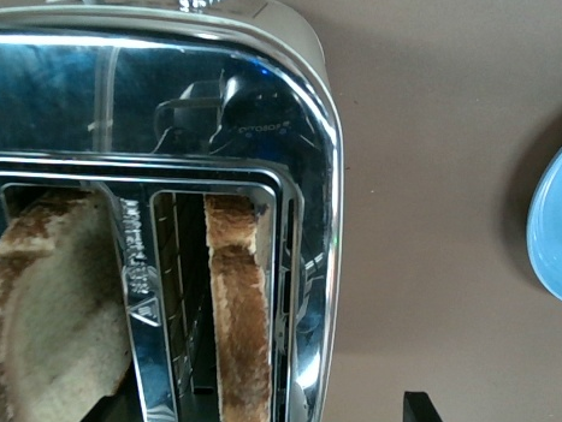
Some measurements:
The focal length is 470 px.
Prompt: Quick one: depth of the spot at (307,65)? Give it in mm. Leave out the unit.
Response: 155

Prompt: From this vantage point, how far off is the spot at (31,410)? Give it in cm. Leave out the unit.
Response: 16

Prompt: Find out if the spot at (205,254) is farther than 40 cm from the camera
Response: No

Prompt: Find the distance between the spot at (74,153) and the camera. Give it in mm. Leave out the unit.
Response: 156

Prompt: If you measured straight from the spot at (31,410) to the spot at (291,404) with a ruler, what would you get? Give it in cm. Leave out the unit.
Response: 11

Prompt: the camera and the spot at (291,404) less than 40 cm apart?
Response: Yes

